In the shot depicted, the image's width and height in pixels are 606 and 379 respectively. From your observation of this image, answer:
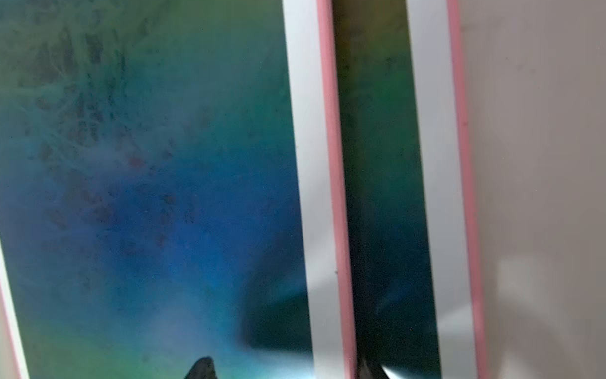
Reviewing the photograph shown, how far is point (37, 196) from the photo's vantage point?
5.51 inches

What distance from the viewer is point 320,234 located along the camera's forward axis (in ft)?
0.305

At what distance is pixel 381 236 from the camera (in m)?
0.089

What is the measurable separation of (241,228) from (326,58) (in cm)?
5.3

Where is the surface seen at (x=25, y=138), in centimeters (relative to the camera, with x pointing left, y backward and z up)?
(11.8, -13.6, 2.0)

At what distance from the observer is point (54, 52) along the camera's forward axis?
12.0 cm

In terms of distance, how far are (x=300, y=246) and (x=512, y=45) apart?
69 mm

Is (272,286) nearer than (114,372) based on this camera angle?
Yes

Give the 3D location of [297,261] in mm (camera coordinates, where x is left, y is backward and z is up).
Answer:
(2, -97, -20)

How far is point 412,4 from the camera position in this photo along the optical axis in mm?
78

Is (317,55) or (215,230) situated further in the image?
(215,230)

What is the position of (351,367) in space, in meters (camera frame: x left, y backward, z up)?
(-0.014, -0.094, -0.047)

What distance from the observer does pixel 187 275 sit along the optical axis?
116mm

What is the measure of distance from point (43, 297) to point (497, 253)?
189mm

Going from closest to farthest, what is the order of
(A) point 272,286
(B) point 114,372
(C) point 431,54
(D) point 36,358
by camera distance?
(C) point 431,54 < (A) point 272,286 < (B) point 114,372 < (D) point 36,358

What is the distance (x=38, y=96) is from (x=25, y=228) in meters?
0.060

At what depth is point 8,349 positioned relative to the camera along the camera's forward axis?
17.6 cm

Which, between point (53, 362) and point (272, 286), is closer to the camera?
point (272, 286)

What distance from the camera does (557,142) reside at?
3.10 inches

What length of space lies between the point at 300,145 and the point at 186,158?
0.039 m

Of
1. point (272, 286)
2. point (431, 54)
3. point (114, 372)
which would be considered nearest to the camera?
point (431, 54)

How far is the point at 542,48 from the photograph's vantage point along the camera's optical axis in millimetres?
77
